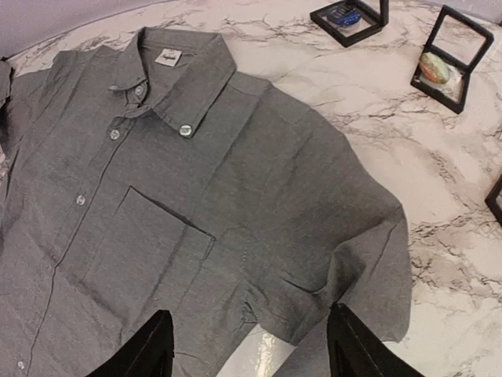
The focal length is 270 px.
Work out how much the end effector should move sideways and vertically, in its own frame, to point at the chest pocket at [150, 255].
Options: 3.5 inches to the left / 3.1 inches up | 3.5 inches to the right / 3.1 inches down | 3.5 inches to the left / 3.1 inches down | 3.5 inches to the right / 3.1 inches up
3.5 inches to the left / 3.1 inches down
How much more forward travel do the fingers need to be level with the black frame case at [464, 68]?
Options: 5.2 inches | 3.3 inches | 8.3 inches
8.3 inches
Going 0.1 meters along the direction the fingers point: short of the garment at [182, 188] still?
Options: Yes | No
Yes
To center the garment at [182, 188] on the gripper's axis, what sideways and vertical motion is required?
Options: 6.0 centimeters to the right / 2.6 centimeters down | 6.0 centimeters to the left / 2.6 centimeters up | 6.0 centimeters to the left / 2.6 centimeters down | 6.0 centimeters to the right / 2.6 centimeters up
6.0 centimeters to the left / 2.6 centimeters down
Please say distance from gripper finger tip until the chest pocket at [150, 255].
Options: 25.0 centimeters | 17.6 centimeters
17.6 centimeters
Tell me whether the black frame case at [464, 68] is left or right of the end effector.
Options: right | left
right
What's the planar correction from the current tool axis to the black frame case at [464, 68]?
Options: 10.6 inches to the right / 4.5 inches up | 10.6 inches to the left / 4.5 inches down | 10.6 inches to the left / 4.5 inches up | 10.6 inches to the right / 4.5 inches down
10.6 inches to the right / 4.5 inches up
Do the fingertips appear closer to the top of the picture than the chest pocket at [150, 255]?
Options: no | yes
no
